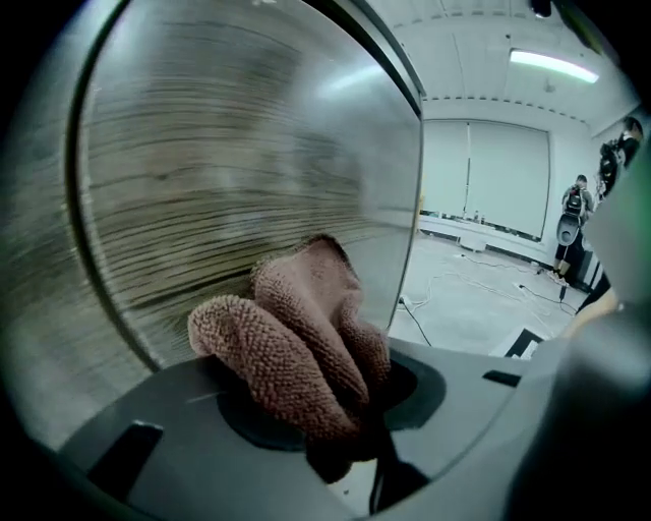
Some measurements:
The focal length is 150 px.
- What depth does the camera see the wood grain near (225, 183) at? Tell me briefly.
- It's 63 mm away.
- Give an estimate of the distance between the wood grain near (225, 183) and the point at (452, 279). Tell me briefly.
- About 1473 mm apart.
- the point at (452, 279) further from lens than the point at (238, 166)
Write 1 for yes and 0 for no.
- 1
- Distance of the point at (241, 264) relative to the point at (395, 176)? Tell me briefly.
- Close to 195 mm.
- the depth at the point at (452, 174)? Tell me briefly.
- It's roughly 2247 mm from the lens.
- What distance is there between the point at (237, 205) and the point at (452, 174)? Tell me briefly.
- Straight line: 3635 mm.
